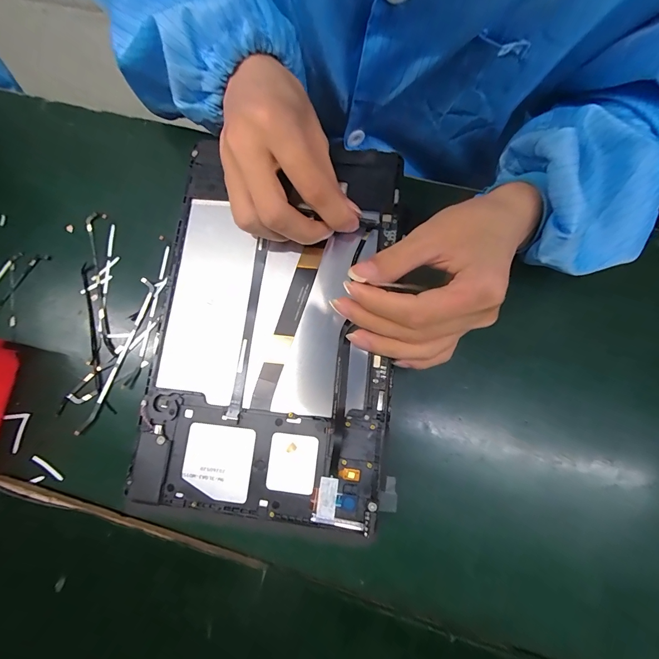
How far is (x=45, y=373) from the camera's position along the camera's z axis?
0.297 meters

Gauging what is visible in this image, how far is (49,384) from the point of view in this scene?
11.60 inches

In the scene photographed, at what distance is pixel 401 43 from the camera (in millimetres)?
237

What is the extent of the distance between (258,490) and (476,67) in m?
0.336

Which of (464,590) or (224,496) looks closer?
(224,496)

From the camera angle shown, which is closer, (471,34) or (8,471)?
(471,34)

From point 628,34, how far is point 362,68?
7.04 inches

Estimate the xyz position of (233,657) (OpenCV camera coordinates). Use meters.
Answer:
(-0.070, 0.237, 0.239)

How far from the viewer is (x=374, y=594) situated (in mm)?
245

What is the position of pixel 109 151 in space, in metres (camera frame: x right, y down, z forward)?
(-0.224, -0.182, 0.338)

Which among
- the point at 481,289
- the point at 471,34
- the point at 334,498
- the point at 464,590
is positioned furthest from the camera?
the point at 464,590

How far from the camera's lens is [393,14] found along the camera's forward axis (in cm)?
22.0

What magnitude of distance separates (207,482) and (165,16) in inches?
10.68

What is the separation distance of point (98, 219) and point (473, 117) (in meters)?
0.359

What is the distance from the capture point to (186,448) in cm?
20.1

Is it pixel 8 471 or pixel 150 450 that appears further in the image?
pixel 8 471

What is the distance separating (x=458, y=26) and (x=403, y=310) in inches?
7.96

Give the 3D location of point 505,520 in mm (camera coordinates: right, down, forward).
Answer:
(139, 151, 260)

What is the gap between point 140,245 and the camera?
1.035 feet

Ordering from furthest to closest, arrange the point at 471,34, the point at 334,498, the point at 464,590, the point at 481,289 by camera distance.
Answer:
the point at 464,590
the point at 471,34
the point at 334,498
the point at 481,289

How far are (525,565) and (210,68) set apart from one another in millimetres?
409

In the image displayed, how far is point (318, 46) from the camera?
0.815 feet

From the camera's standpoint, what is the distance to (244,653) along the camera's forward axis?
239mm
